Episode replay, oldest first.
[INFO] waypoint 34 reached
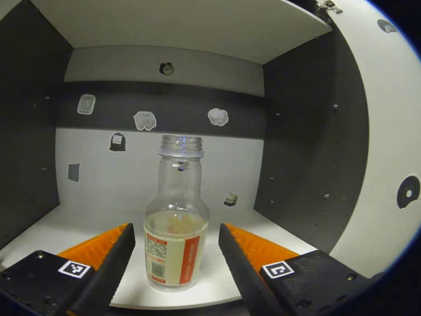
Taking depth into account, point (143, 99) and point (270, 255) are 0.348m apart.
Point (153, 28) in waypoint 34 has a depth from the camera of 0.237m.
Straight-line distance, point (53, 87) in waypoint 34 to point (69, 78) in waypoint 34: 0.057m.
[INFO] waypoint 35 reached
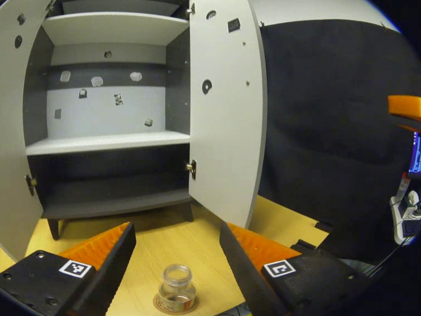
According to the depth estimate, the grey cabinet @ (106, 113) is 0.559m from the camera.
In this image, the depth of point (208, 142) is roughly 0.423m.
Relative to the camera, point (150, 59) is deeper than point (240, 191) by 0.244m.
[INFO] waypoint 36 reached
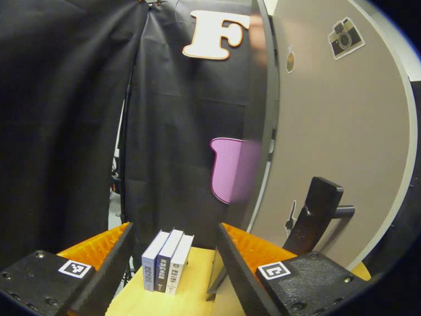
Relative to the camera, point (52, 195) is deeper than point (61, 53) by 0.105m.
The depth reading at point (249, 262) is 0.088m.
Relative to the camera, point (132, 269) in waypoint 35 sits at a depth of 0.328m.
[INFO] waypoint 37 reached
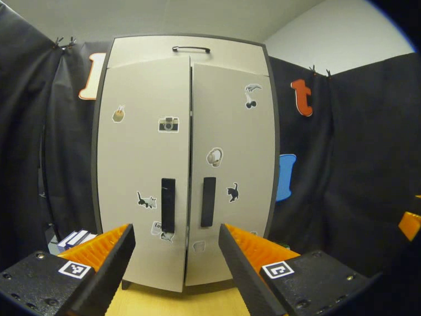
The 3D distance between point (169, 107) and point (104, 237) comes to 0.352m.
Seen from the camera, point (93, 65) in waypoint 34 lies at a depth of 0.272m.
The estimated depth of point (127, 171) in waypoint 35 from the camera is 0.641m.
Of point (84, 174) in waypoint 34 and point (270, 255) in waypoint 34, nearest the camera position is point (270, 255) in waypoint 34.
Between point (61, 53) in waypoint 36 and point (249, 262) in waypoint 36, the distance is 0.559m.
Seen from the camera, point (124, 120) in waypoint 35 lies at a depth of 0.607m.
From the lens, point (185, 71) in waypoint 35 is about 0.488m away.
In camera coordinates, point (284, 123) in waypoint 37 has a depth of 0.879m.
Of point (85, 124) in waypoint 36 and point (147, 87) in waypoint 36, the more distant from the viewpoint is point (147, 87) in waypoint 36.
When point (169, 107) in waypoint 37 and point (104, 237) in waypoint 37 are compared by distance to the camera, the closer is point (104, 237) in waypoint 37.
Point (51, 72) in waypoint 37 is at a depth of 0.519m.
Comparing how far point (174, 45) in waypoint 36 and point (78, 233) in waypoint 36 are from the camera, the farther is point (174, 45) in waypoint 36.
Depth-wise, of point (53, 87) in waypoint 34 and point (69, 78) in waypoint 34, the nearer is point (53, 87) in waypoint 34.
